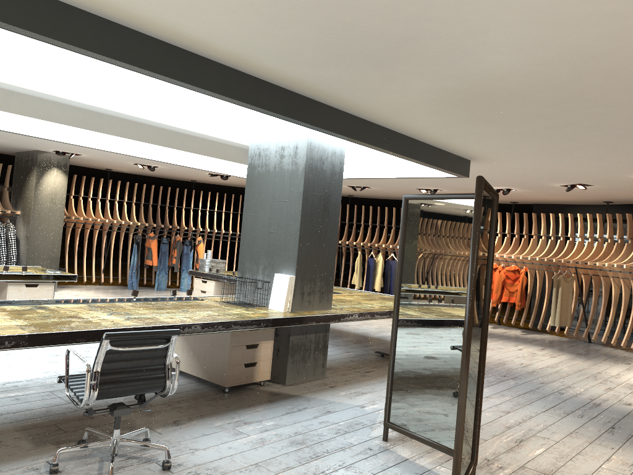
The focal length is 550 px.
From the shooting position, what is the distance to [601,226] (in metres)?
10.7

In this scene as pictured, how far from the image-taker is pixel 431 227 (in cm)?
401

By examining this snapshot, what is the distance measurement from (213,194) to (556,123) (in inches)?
647

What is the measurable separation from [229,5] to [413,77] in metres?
1.60

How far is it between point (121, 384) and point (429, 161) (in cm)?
466

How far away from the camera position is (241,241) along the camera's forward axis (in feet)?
20.1

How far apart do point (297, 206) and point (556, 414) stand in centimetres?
328

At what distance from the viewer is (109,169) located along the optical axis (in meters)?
13.2

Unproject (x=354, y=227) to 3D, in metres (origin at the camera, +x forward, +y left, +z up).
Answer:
(14.08, -0.98, 0.00)

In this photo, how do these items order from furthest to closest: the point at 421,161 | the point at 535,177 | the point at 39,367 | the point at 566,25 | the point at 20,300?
the point at 535,177 → the point at 421,161 → the point at 39,367 → the point at 20,300 → the point at 566,25

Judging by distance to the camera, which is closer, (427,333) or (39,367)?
(427,333)

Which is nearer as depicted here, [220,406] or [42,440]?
[42,440]

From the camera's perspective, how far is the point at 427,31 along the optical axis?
3281mm

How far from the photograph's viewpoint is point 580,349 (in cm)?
970

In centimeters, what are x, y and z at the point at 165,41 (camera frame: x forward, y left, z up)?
(385, 106, 131)

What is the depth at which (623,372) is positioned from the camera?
7894 millimetres

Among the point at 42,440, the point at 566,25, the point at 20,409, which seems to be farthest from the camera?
the point at 20,409

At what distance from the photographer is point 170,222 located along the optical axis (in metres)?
30.1

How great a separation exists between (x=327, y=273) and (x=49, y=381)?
286cm

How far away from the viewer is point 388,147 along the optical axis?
603 centimetres

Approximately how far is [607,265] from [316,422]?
7.34 meters

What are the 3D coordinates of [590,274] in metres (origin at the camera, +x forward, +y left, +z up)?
(10.60, -5.30, -0.91)

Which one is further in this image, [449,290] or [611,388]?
[611,388]
